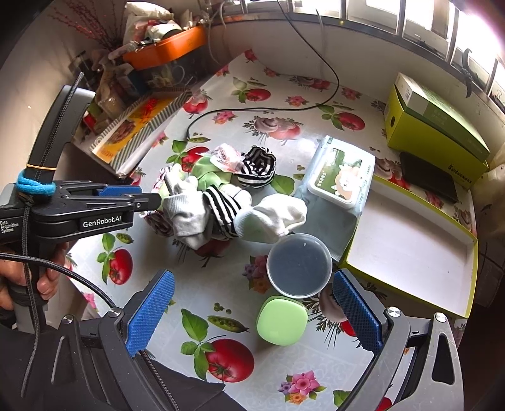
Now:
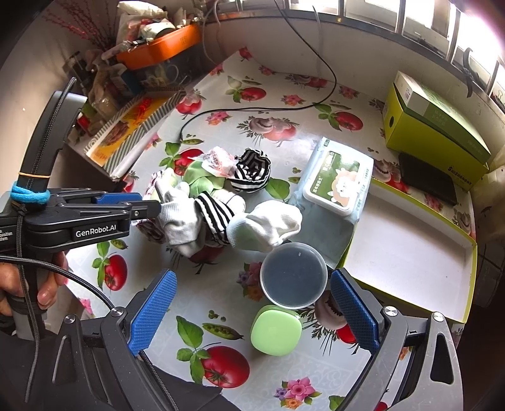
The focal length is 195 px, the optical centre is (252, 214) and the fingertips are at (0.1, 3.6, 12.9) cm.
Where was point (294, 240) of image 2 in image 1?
[299, 231]
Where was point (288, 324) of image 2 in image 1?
[294, 313]
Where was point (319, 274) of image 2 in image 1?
[324, 264]
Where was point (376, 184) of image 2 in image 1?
[378, 181]
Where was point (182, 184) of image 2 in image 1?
[191, 178]
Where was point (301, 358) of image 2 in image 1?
[306, 351]
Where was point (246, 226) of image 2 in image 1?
[253, 217]
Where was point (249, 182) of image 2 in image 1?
[256, 177]
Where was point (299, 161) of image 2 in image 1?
[303, 158]
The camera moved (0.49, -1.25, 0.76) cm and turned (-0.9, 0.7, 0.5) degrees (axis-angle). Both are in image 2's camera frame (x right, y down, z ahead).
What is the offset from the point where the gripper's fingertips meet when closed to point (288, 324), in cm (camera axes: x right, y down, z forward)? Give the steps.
Match in image 1: (294, 313)
Lens distortion: too large to triangulate
Depth by eye ≈ 16.6 cm
Right of the camera ≈ 3.6 cm
Down from the camera ≈ 10.7 cm
Offset = (right, down, depth) − fingertips = (3.6, 10.7, 16.6) − (0.1, 3.6, 12.9) = (3.5, 7.1, 3.7) cm
Between the fingers? no
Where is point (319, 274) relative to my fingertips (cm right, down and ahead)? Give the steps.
Match in image 1: (324, 264)
Lens distortion: too large to triangulate
Depth by eye ≈ 18.4 cm
Right of the camera ≈ 6.9 cm
Down from the camera ≈ 6.1 cm
Offset = (right, down, depth) − fingertips = (6.9, 6.1, 18.4) − (0.1, 3.6, 12.9) = (6.8, 2.5, 5.5) cm
Between the fingers? no
